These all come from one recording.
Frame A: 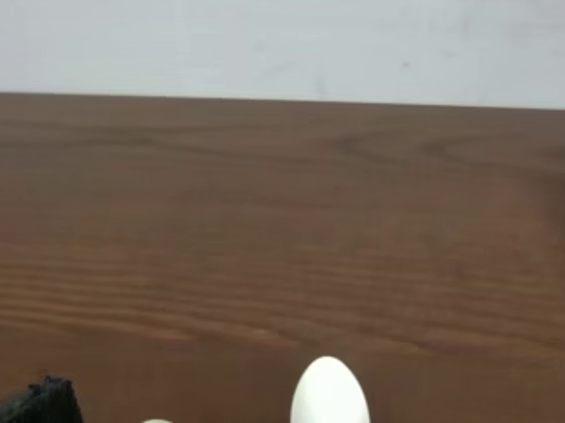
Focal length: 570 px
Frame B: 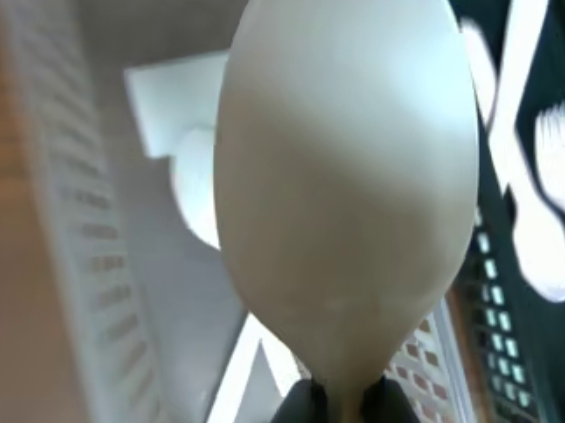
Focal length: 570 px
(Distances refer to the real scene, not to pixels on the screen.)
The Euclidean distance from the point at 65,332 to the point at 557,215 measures 25.6 cm.
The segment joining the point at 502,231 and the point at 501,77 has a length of 10.9 cm.
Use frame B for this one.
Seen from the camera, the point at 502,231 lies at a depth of 22.9 cm.
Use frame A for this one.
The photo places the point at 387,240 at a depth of 39.8 cm.
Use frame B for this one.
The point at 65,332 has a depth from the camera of 27.5 cm.
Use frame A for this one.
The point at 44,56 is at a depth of 62.3 cm.
